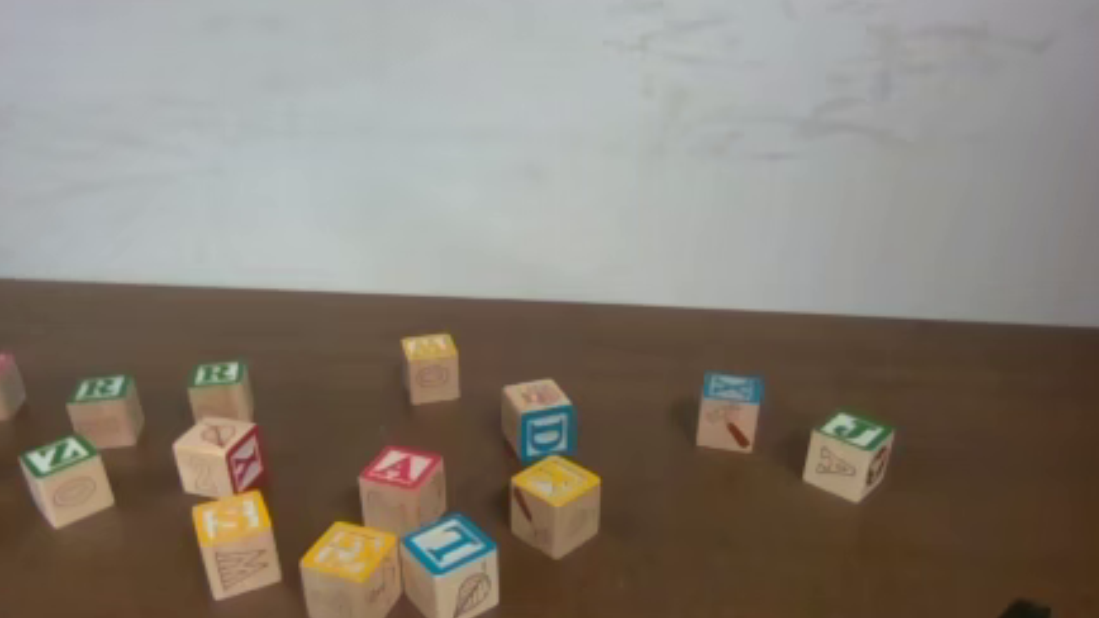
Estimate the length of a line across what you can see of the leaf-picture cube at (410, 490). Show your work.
Actual span: about 3.9 cm
Edge pixels: (360, 490), (444, 490)
Span in pixels = 444 - 360 = 84 px
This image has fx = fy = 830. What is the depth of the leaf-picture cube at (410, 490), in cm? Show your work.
Distance from the camera = focal length * actual span / span in pixels = 830 * 3.9 / 84 = 38.5 cm
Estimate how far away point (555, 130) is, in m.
0.580
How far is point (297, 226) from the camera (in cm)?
64.6
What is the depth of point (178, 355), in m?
0.572
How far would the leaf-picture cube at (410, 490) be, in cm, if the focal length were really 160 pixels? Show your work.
Distance from the camera = focal length * actual span / span in pixels = 160 * 3.9 / 84 = 7.4 cm
